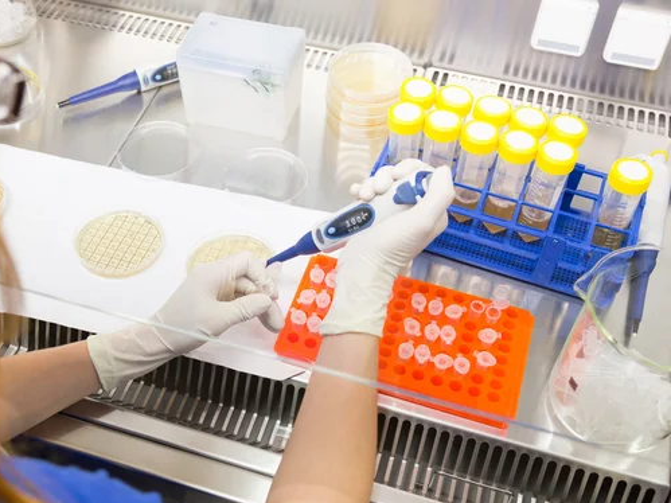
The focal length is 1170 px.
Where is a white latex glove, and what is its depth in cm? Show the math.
Pixel: (190, 318)
Opposite edges: (96, 369), (279, 269)
Apparent size = √((279 − 96)² + (369 − 269)²) = 209 px
True size ≈ 19.2 cm
Distance from the camera = focal length × true size ÷ apparent size = 1170 × 19.2 ÷ 209 = 107.5 cm
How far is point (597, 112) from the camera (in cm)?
127.8
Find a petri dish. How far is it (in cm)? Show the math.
Pixel: (369, 71)
Opposite edges: (330, 74), (412, 69)
Apparent size = √((412 − 330)² + (74 − 69)²) = 82 px
True size ≈ 8.8 cm
Distance from the camera = focal length × true size ÷ apparent size = 1170 × 8.8 ÷ 82 = 125.6 cm
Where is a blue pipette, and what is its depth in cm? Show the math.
Pixel: (358, 218)
Opposite edges: (268, 264), (432, 174)
Apparent size = √((432 − 268)² + (264 − 174)²) = 187 px
True size ≈ 17.5 cm
Distance from the camera = focal length × true size ÷ apparent size = 1170 × 17.5 ÷ 187 = 109.5 cm
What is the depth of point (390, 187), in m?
1.099
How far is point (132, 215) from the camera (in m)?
1.174
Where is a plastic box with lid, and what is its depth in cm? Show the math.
Pixel: (241, 74)
Opposite edges: (178, 50), (300, 98)
Apparent size = √((300 − 178)² + (98 − 50)²) = 131 px
True size ≈ 13.7 cm
Distance from the camera = focal length × true size ÷ apparent size = 1170 × 13.7 ÷ 131 = 122.4 cm
